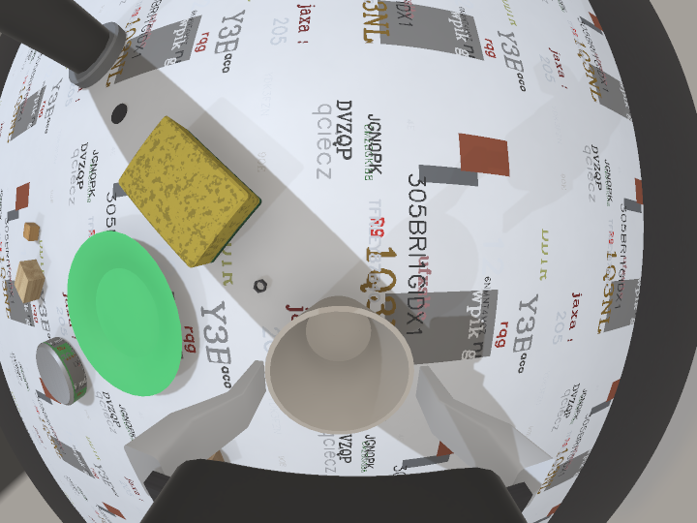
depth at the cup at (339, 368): 21.4 centimeters
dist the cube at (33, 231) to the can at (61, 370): 17.4 centimeters
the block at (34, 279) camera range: 18.7 centimeters
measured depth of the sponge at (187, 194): 17.2 centimeters
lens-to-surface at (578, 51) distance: 20.6 centimeters
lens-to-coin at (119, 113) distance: 19.4 centimeters
